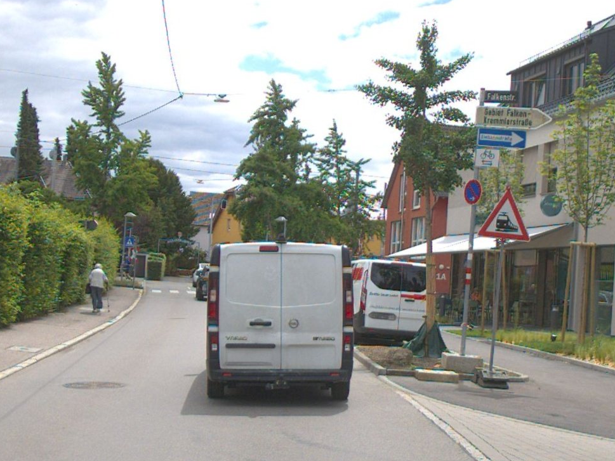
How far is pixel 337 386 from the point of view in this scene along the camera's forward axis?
1307cm

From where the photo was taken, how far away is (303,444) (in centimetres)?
967

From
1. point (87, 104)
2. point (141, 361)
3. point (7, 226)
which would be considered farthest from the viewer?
point (87, 104)

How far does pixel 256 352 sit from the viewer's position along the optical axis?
12212mm

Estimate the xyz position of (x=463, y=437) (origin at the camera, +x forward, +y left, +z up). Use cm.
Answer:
(1012, -155, -197)

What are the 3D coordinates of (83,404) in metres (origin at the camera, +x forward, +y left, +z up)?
(12.28, 2.70, -2.00)

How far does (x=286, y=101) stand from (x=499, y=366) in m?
48.3

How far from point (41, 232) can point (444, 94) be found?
11.1 meters

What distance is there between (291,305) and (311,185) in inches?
2162

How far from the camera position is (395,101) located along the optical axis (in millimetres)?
19573

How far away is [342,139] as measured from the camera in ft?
252

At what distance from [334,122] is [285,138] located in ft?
34.6

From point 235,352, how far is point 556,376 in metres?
7.58

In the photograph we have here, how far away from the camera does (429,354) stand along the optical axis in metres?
19.3

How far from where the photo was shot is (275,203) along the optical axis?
185 feet

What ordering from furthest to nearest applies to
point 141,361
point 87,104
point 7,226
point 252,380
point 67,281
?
point 87,104
point 67,281
point 7,226
point 141,361
point 252,380

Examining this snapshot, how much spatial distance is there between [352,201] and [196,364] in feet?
194

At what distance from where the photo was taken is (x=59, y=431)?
1031 cm

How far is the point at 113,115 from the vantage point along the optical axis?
64.6m

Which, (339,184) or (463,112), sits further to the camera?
(339,184)

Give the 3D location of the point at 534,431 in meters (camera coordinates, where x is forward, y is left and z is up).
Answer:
(11.34, -2.54, -2.14)

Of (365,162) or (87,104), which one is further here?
(365,162)
